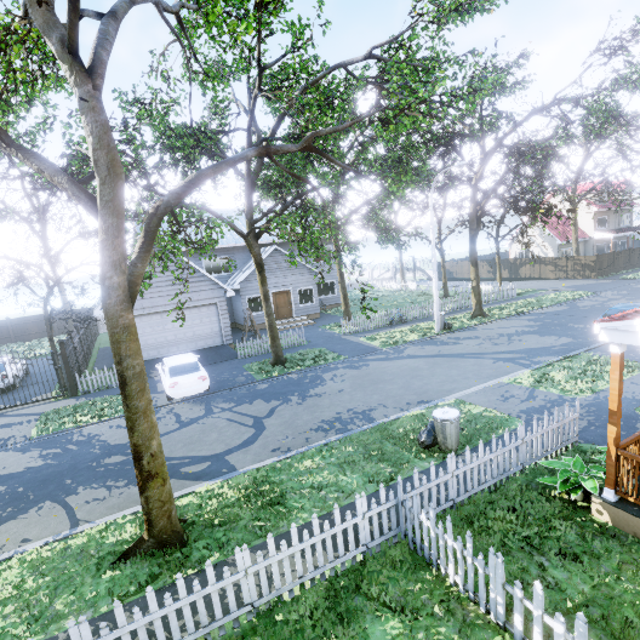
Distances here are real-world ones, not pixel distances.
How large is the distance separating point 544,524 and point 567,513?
1.76ft

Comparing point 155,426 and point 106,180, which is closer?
point 106,180

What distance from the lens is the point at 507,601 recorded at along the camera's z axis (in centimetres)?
517

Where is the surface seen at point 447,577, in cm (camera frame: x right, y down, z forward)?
(196, 396, 574)

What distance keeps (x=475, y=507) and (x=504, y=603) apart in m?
2.52

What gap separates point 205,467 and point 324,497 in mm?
3794

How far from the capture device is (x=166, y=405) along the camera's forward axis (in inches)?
613

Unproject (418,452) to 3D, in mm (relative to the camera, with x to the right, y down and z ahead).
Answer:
(2470, 3337, 9490)

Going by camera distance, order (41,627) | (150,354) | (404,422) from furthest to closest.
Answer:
1. (150,354)
2. (404,422)
3. (41,627)

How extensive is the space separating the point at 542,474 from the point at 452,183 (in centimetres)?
2178

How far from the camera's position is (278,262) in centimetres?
2869

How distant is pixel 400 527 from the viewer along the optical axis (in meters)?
6.66

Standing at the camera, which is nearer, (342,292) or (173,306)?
(173,306)

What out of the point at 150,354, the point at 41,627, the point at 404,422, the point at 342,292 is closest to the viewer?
the point at 41,627

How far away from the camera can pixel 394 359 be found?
18063mm

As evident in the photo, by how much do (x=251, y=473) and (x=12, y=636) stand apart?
198 inches

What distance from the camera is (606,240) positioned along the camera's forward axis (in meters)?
44.6

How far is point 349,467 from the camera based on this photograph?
9.28m

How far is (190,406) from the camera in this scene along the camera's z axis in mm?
15037

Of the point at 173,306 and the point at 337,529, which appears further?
the point at 173,306

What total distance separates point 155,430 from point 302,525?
3.33 metres

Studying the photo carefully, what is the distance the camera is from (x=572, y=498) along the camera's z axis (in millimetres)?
6703

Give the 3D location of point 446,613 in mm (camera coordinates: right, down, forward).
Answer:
(1752, 4073, 5148)
